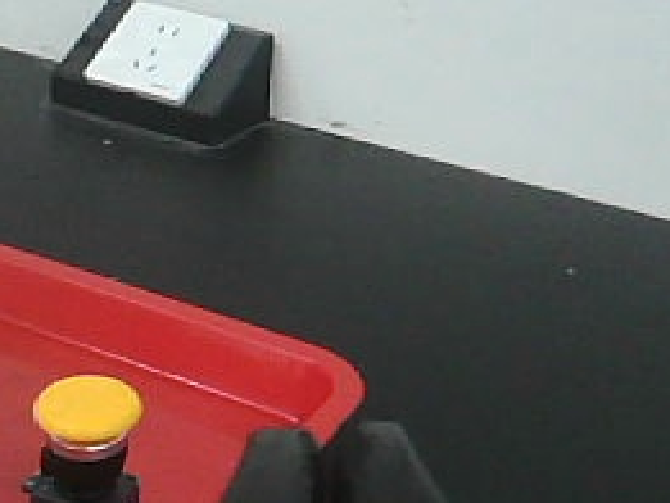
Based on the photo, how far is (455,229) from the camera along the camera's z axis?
0.84 meters

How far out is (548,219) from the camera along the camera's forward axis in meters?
0.88

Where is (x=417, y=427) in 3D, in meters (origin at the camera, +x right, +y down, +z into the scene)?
(0.040, 0.085, 0.622)

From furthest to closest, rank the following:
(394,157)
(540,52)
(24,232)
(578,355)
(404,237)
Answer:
(394,157) → (540,52) → (404,237) → (24,232) → (578,355)

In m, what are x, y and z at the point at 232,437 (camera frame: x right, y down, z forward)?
(-0.048, 0.086, 0.593)

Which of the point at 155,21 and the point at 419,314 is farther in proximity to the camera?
the point at 155,21

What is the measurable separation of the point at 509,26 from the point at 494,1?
0.02 m

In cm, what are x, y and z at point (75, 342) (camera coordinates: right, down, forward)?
(-13.2, 4.6, 65.0)

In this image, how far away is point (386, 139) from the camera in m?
0.97

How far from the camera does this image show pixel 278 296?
731 mm

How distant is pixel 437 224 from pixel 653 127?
0.17 meters

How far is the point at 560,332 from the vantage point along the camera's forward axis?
730 mm

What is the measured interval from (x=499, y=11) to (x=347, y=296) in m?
0.28

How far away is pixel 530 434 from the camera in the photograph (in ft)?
2.06

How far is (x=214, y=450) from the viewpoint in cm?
58.3

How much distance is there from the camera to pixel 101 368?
634mm

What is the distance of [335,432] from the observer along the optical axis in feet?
1.83

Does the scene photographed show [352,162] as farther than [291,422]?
Yes

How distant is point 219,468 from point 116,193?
0.31 m

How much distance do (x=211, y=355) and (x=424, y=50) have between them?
390mm

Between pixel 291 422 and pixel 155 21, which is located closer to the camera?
pixel 291 422

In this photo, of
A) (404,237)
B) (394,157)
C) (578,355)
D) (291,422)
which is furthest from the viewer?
(394,157)

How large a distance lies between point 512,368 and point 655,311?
0.13 metres
